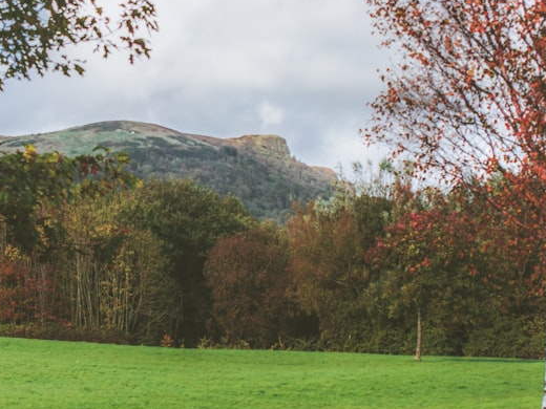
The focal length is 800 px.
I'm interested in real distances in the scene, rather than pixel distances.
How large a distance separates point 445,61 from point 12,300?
155ft

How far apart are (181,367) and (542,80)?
2831cm

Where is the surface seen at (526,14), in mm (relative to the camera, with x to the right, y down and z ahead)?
(4915, -3703, 15641)

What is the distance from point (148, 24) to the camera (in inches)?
423

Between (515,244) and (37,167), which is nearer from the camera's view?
(37,167)

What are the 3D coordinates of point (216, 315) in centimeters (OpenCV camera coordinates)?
(-431, 844, 6133)

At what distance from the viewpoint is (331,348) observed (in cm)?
5534

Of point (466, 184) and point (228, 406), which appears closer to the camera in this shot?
point (466, 184)

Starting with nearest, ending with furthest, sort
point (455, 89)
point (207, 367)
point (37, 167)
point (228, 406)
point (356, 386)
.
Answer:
point (37, 167), point (455, 89), point (228, 406), point (356, 386), point (207, 367)

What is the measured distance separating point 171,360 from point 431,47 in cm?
3129

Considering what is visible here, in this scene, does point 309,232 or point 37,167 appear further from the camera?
point 309,232

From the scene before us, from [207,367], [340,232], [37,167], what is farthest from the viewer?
[340,232]

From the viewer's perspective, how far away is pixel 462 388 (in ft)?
108

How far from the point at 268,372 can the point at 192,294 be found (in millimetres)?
28167

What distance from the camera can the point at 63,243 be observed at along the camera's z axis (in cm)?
1006

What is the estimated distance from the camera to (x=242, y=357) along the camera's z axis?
158 feet

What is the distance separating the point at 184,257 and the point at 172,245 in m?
2.87

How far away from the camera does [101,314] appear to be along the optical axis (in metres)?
60.1

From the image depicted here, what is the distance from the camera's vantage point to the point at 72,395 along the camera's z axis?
26781 mm

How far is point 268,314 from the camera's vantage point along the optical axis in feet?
195

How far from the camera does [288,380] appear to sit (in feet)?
111

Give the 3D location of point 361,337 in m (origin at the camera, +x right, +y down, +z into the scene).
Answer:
(5.84, 8.78, 53.69)

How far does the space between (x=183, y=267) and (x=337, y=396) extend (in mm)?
38929
